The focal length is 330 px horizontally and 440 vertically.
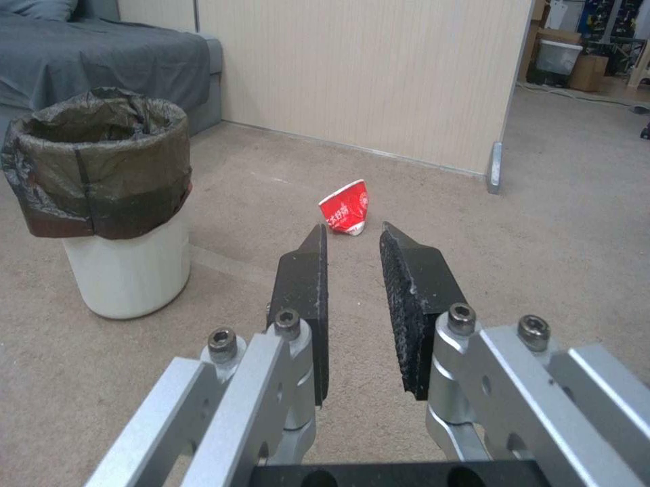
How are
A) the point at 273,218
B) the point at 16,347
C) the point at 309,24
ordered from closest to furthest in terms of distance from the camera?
the point at 16,347 < the point at 273,218 < the point at 309,24

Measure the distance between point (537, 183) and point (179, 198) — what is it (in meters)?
1.277

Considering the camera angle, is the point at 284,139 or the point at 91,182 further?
the point at 284,139

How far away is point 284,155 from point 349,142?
31.0cm

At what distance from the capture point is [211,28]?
1.493m

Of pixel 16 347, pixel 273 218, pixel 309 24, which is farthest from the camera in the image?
pixel 309 24

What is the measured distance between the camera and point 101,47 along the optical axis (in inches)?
38.07

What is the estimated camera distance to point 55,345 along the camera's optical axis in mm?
498

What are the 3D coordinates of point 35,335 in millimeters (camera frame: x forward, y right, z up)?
(511, -447, -109)

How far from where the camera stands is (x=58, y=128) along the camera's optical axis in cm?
59.8

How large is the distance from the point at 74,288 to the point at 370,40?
1101mm

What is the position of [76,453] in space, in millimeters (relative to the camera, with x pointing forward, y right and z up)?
(384, -288, -185)

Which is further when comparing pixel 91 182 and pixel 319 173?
pixel 319 173

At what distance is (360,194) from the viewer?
0.935 metres

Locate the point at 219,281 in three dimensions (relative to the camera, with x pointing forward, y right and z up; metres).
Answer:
(0.683, -0.217, -0.061)

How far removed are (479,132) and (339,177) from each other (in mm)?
546

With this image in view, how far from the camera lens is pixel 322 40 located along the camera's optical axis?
1.325 meters

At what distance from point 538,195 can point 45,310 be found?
1404 mm

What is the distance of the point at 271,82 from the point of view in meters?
1.498

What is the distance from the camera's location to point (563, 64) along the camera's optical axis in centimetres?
287.5

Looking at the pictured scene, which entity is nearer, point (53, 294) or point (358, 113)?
point (53, 294)

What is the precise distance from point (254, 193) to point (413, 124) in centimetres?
68.2

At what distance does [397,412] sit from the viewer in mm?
466
